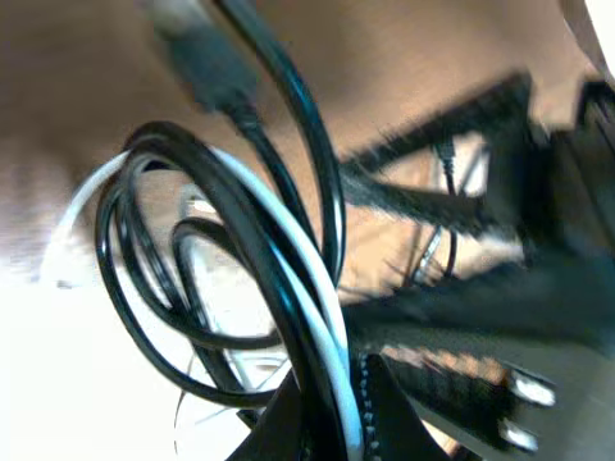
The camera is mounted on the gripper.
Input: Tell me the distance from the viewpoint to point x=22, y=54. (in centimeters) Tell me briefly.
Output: In this image, the depth of point x=22, y=54 is roughly 14 centimeters.
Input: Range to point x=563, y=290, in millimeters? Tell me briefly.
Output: Point x=563, y=290 has a depth from the camera of 73 millimeters.
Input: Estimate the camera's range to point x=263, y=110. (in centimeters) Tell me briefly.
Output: Along the camera's viewing axis, point x=263, y=110 is 20 centimeters out.
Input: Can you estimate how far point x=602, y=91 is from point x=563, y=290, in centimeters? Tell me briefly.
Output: Straight-line distance, point x=563, y=290 to point x=602, y=91: 8 centimeters.
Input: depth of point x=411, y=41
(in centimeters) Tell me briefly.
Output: The z-distance from the camera to point x=411, y=41 is 24 centimeters.
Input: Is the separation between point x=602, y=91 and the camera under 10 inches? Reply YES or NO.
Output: YES.
